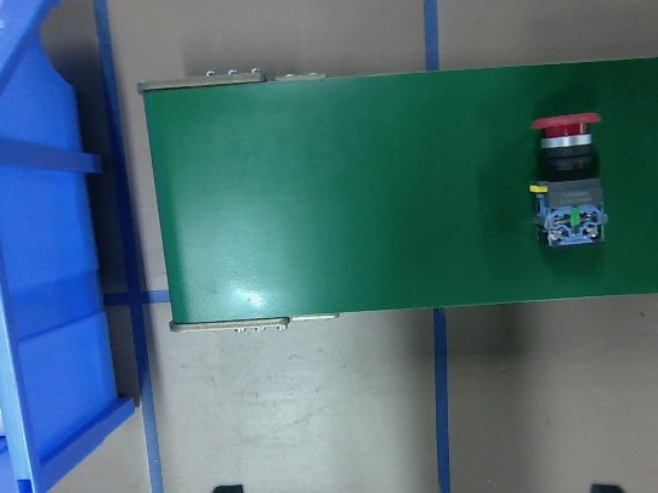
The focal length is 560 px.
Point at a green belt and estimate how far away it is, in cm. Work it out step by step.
Pixel: (375, 181)
Endpoints: (453, 71), (467, 304)
Apparent size = sqrt((467 - 453)**2 + (304 - 71)**2) = 233 px
Actual size ~ 14.8 cm
Distance from the camera = focal length * actual size / apparent size = 560 * 14.8 / 233 = 35.6 cm
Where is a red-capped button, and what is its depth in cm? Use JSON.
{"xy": [568, 181], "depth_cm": 34.7}
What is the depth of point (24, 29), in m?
0.338
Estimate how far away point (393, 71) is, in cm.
41.6
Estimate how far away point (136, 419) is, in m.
0.460
